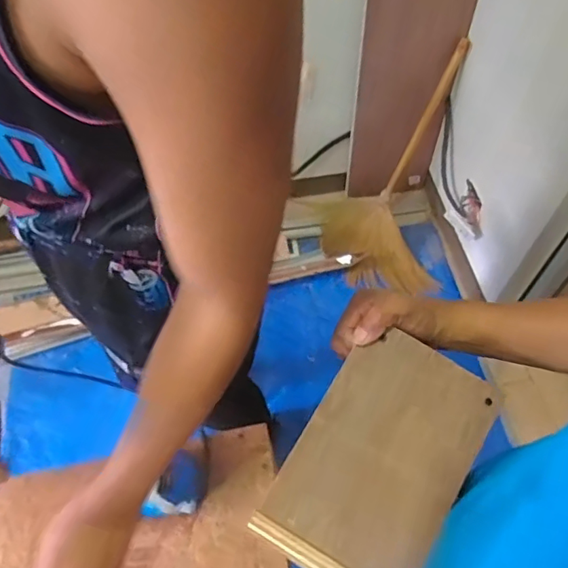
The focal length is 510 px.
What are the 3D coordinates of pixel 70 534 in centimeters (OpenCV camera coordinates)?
(-20.2, 24.3, 53.1)

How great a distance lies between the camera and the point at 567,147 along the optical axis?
137.5 centimetres

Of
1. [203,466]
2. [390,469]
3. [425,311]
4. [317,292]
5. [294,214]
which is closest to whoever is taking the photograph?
[390,469]

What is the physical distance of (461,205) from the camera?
4.968 ft

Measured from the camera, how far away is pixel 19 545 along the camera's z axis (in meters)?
0.67

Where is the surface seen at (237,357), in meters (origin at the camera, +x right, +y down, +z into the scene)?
(-0.035, 0.062, 0.441)

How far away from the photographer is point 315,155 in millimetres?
1711

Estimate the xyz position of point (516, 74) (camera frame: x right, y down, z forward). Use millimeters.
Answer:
(624, -560, 1293)

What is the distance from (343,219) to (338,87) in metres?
0.47

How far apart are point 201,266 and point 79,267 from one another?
20.8 cm

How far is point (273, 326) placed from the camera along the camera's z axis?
156.0 centimetres

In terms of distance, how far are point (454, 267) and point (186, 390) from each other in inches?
55.58

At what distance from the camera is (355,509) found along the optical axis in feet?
1.41

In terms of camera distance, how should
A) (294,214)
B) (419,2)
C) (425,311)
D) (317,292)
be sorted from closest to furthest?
(425,311), (419,2), (317,292), (294,214)

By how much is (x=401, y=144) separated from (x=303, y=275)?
55.9cm

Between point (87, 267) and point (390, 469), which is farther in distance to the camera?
point (87, 267)

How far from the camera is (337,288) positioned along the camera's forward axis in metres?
1.68

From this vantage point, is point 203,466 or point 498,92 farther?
point 498,92

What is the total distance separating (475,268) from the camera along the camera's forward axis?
1.56 meters

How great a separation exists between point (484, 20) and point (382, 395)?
42.94 inches

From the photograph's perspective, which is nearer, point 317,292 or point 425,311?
point 425,311

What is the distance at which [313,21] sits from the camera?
51.64 inches

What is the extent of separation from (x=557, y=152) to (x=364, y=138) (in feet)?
2.00
